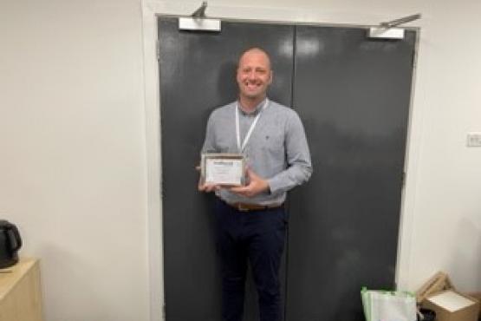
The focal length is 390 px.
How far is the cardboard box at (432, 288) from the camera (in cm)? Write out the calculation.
Edge pixels: (415, 293), (450, 278)
Physical size ≈ 24.2 cm
Size in pixels = √((450 - 415)² + (293 - 278)²) = 38 px
Distance from the camera = focal length × physical size / size in pixels = 390 × 24.2 / 38 = 248.4 cm
